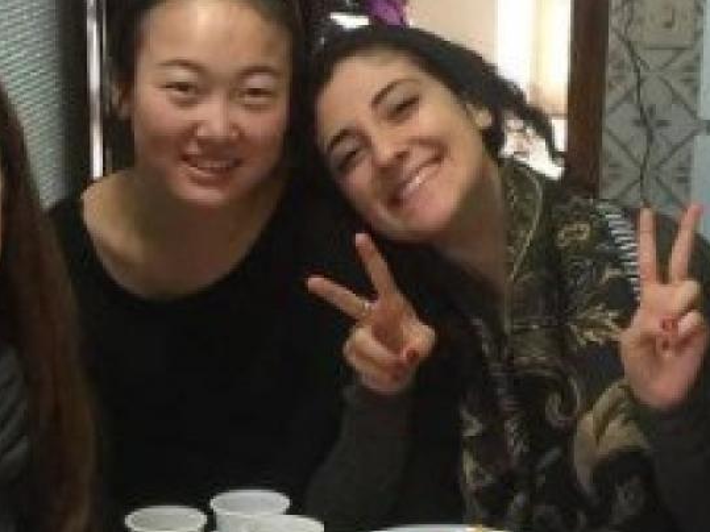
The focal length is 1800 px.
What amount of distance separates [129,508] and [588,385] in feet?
1.79

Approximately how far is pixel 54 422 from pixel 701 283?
0.67 m

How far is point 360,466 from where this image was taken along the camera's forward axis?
1.86 metres

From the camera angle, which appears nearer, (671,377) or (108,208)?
(671,377)

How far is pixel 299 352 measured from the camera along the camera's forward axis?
2008 millimetres

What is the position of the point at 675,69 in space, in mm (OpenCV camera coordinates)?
(600, -371, 3441)

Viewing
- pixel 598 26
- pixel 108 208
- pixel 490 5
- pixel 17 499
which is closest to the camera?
pixel 17 499

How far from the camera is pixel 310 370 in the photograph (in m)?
2.02

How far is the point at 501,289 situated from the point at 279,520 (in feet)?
1.85

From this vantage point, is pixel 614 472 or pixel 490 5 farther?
pixel 490 5

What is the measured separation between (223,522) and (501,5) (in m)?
5.71

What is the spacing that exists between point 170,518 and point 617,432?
1.76ft

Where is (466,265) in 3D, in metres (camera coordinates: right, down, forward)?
(0.12, 0.00, 1.94)

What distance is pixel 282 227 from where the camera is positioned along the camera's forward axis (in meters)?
2.00

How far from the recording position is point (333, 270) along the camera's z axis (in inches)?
77.5

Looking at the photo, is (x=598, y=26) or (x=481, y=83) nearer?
(x=481, y=83)

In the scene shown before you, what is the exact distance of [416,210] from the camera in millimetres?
1824

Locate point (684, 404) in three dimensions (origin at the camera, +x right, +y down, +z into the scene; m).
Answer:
(0.31, 0.13, 1.73)

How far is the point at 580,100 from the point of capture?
136 inches

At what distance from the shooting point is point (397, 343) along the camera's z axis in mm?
1789

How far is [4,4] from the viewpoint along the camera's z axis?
301 cm

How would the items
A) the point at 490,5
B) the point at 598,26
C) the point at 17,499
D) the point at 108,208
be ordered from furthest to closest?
the point at 490,5 > the point at 598,26 > the point at 108,208 > the point at 17,499

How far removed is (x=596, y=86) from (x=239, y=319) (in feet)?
5.28
